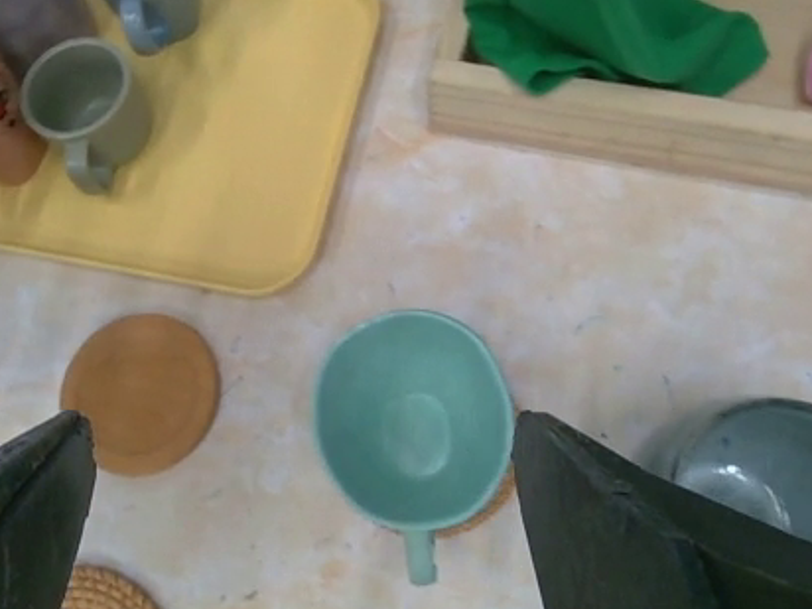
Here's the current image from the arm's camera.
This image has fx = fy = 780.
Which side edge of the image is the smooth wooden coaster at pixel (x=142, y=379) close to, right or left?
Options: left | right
left
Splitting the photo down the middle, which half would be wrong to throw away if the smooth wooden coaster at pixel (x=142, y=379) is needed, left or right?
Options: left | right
left
